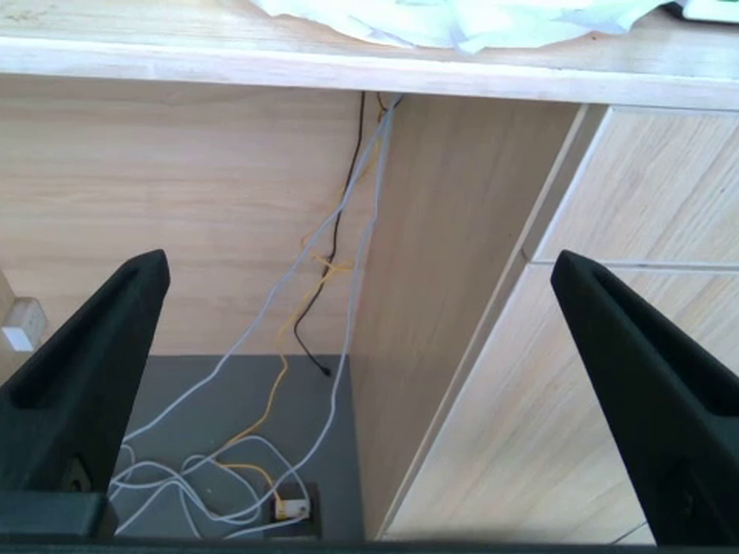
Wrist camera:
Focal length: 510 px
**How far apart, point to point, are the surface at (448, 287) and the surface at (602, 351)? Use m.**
0.465 m.

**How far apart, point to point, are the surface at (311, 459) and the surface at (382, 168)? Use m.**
0.638 m.

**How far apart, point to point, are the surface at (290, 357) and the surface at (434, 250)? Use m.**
0.721 m.

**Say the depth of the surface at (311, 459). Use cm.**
110.4 cm.

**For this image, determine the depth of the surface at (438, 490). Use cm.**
72.3 cm.

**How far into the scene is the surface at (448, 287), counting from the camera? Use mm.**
575 mm.

